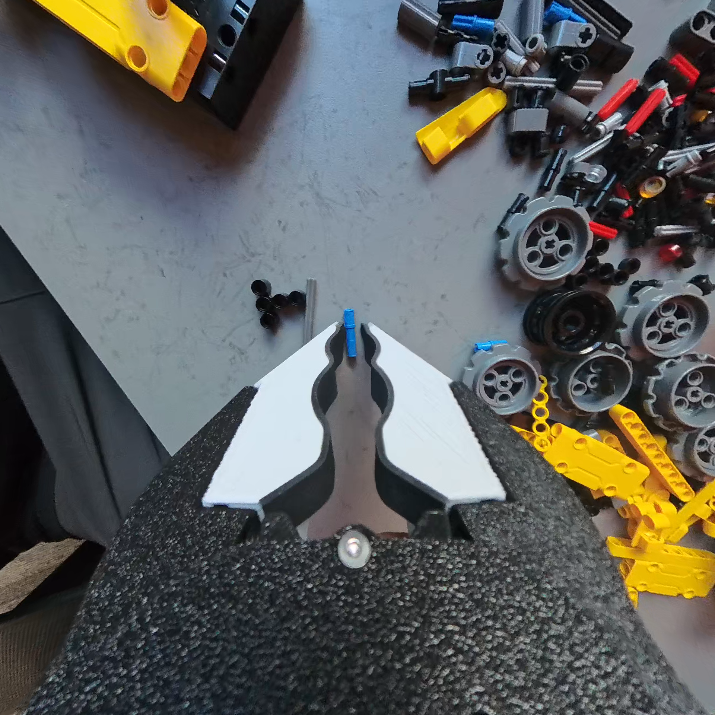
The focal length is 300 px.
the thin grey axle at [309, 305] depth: 147 millimeters
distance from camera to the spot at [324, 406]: 105 millimeters
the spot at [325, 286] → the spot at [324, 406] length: 69 millimeters
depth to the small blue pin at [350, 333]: 148 millimeters
